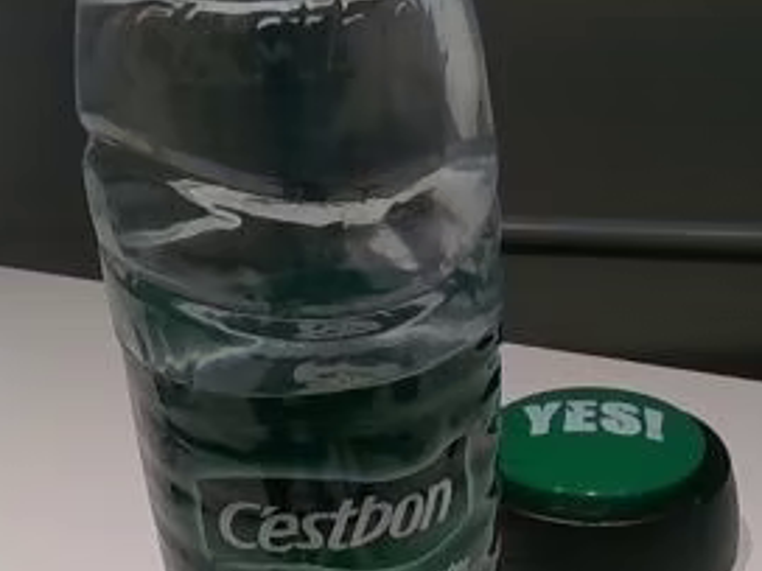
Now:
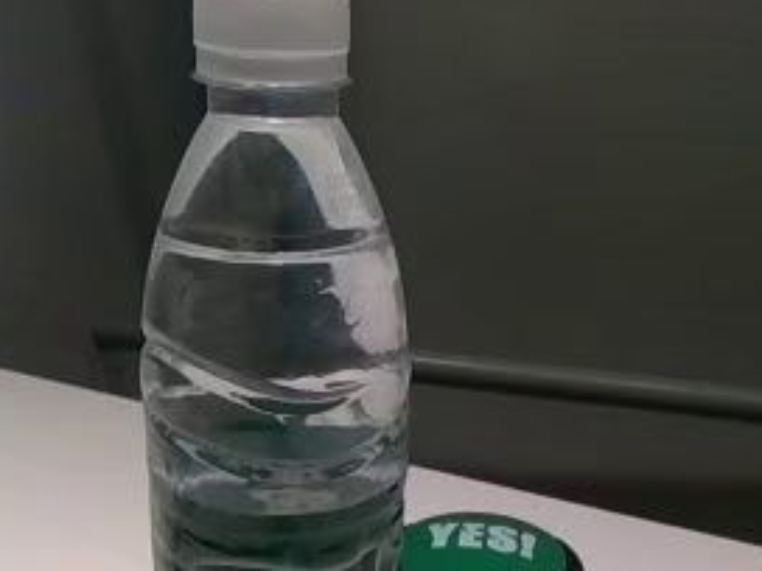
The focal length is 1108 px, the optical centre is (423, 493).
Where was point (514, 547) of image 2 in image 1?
[636, 427]
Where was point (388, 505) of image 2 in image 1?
[475, 370]
